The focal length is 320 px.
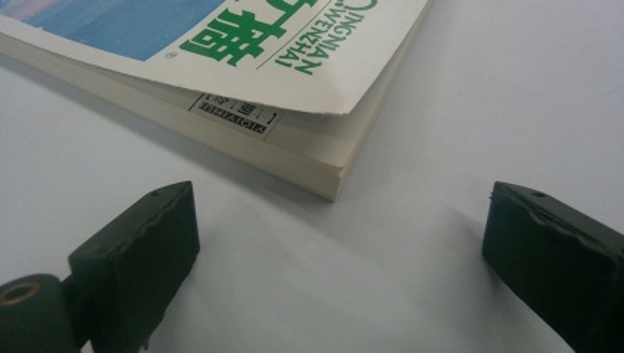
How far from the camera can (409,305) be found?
0.09 metres

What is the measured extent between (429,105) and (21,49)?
0.16 m

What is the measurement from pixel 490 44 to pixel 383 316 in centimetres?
12.5

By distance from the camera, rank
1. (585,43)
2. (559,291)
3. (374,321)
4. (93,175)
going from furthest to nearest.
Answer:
(585,43) > (93,175) > (374,321) > (559,291)

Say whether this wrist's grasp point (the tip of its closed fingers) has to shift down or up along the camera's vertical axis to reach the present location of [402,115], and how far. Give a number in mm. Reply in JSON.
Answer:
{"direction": "up", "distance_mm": 30}

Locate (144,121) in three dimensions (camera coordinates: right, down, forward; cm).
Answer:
(-6.3, -2.1, 12.0)

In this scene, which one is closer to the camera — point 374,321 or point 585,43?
point 374,321

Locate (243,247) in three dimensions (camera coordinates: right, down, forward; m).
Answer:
(-0.021, 0.022, 0.097)

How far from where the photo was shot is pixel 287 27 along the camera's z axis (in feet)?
0.36

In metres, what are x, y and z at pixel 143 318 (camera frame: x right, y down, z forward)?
(-0.033, 0.028, 0.063)

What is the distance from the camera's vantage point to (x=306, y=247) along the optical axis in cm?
9.7

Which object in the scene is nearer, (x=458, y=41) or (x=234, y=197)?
(x=234, y=197)

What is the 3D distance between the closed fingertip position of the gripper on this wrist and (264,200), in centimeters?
2.6

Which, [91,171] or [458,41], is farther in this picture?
[458,41]

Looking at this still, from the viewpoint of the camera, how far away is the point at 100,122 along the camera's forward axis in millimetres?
119

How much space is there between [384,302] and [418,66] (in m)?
0.10

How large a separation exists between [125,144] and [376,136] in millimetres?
90

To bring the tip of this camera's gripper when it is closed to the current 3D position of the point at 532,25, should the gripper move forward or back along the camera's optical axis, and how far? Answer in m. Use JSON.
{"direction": "forward", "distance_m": 0.033}

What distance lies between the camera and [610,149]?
0.11 meters

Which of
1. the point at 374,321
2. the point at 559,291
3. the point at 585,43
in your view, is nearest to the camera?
the point at 559,291

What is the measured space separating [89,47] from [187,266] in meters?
0.08

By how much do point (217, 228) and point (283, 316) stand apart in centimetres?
3.3

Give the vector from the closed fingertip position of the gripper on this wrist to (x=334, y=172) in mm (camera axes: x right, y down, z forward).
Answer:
(-2, -7, -22)

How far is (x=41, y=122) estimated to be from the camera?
0.391 feet

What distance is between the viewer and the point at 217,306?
0.293ft

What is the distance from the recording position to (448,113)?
0.12 m

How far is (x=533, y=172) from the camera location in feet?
0.36
